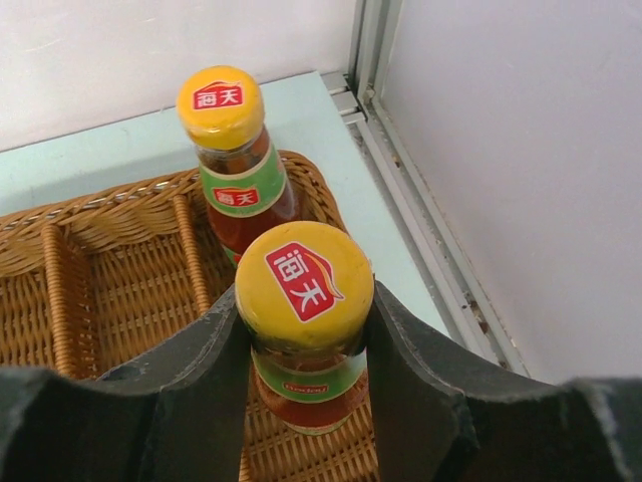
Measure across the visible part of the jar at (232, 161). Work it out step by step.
Physical size ≈ 3.5 cm
Endpoints: (200, 173), (275, 147)
Size in pixels = √((275 - 200)² + (173 - 147)²) = 79 px
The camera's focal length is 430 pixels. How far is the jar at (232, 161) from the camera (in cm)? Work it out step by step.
Distance from the camera = focal length × physical size / size in pixels = 430 × 3.5 / 79 = 19.1 cm
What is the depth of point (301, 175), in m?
0.314
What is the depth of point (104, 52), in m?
0.352
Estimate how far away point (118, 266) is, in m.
0.333
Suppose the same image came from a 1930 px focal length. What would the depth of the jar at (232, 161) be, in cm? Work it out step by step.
Distance from the camera = focal length × physical size / size in pixels = 1930 × 3.5 / 79 = 85.5 cm
